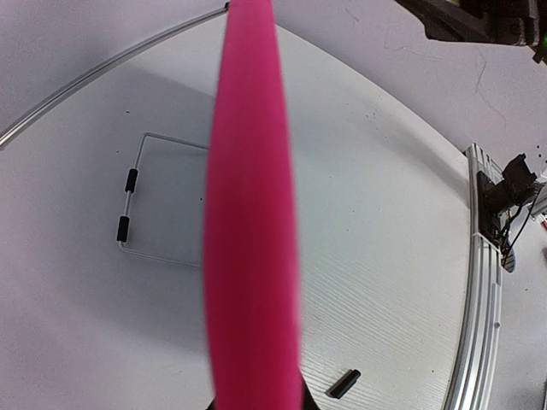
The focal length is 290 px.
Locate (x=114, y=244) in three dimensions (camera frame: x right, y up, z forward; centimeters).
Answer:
(-16.1, -4.8, 27.8)

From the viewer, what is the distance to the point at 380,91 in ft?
2.040

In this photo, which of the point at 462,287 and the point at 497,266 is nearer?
the point at 462,287

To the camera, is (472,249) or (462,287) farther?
(472,249)

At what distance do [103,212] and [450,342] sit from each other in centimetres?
50.3

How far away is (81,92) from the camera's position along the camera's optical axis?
14.21 inches

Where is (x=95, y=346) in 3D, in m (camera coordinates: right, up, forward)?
(-0.164, -0.140, 0.222)

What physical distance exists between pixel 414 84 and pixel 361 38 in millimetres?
169

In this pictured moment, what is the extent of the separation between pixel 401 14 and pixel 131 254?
67.6 cm

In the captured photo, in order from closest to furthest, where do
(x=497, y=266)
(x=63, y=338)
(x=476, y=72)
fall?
1. (x=63, y=338)
2. (x=497, y=266)
3. (x=476, y=72)

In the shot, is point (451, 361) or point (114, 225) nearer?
point (114, 225)

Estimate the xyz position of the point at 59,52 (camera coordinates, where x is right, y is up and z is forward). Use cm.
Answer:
(-30.6, 21.8, 31.8)

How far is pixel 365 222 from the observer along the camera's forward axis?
15.72 inches

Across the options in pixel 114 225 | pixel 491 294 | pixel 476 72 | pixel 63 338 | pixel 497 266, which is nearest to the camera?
pixel 63 338

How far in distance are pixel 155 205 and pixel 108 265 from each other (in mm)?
87

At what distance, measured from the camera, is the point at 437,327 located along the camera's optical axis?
34.8 centimetres

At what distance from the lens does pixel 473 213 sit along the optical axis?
50.8 cm

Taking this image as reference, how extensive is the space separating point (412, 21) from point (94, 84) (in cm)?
63.9

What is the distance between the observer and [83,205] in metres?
0.286

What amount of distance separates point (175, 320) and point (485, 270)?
529mm

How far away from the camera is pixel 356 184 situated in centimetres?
43.2

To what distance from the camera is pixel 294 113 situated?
47.1cm

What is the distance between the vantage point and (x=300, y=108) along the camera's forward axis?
48.3 centimetres
